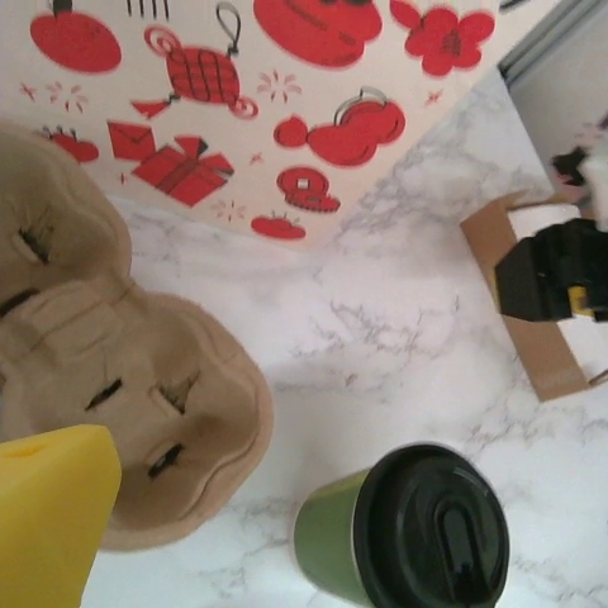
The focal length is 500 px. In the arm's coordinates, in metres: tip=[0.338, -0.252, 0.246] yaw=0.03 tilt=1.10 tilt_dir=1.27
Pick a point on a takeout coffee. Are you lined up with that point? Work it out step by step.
Takeout coffee: at (421, 536)
Going straight down, the gripper lands at: (166, 511)
Error right in the image ≈ 0.103 m
Error up in the image ≈ -0.007 m
Image right, in the arm's axes = (cos(yaw), sin(yaw)) = (cos(0.03), sin(0.03)) = (1.000, 0.030)
Image up, in the arm's axes = (-sin(yaw), cos(yaw)) = (-0.030, 1.000)
Move = error right × image right + error up × image up = 0.103 × (1.000, 0.030) + (-0.007) × (-0.030, 1.000) = (0.103, -0.004) m
Target = tip + move = (0.338, -0.252) + (0.103, -0.004) = (0.441, -0.256) m
Length of the move = √(0.103² + (-0.004)²) = 0.103 m
Lined up (within 0.02 m)? 0.103 ≥ 0.02, so no
